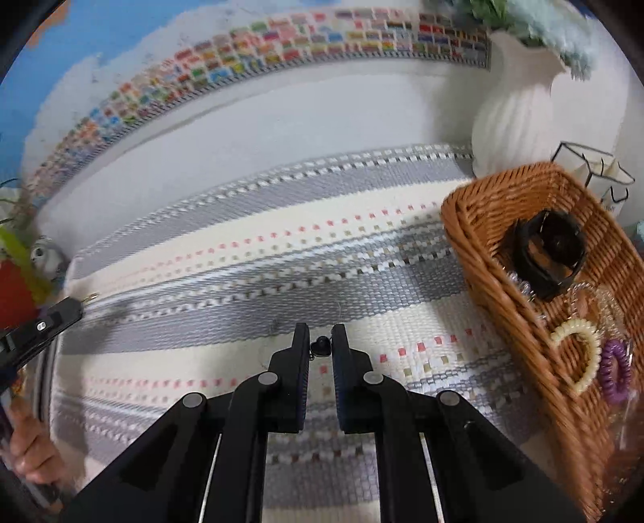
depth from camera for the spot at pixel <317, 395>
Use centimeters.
14.0 centimeters.
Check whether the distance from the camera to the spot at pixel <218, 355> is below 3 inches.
No.
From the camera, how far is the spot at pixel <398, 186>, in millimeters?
231 millimeters.
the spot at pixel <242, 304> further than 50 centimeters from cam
No.
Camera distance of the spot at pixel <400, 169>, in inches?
9.5 inches.
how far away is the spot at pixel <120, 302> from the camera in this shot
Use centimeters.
20.8 centimeters.
